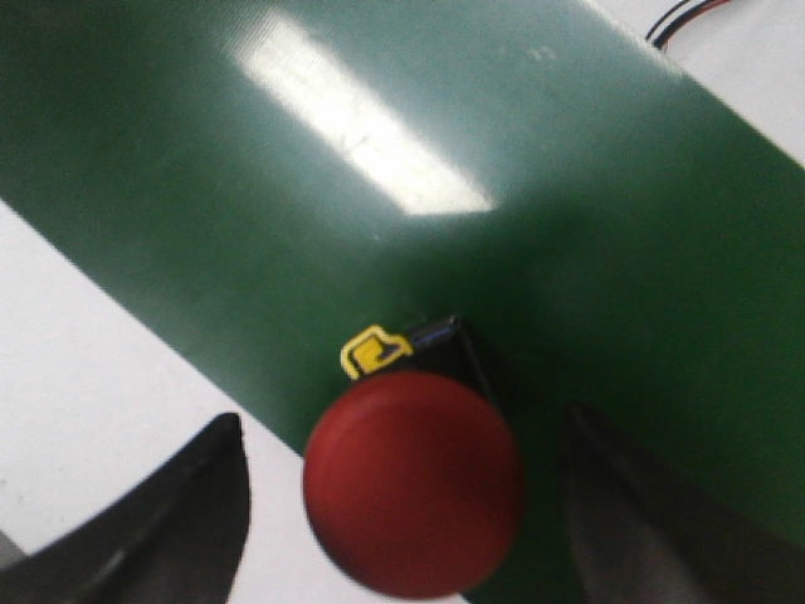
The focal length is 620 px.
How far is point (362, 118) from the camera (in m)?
0.176
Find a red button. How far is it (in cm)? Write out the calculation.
Pixel: (411, 483)
Endpoints: (303, 484), (522, 484)
Apparent span = 522 − 303 = 219 px
Real span ≈ 3.9 cm
Distance from the camera = focal length × real span / apparent span = 620 × 3.9 / 219 = 11.0 cm
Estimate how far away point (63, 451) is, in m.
0.272
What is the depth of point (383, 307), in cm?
17.8
